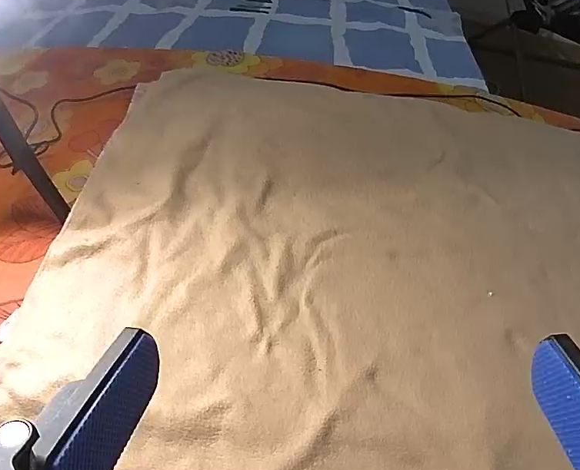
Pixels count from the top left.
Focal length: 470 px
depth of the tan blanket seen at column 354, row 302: 37 cm
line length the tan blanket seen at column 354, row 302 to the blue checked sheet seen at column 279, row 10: 71 cm
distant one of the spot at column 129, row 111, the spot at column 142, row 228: The spot at column 129, row 111
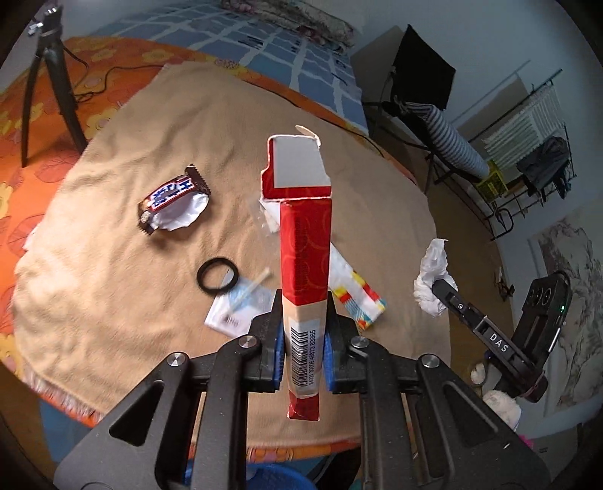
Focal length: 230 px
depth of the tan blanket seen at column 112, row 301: 15 cm
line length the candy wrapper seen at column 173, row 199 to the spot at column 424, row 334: 41 cm
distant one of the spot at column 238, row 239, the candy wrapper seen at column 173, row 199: The spot at column 238, row 239
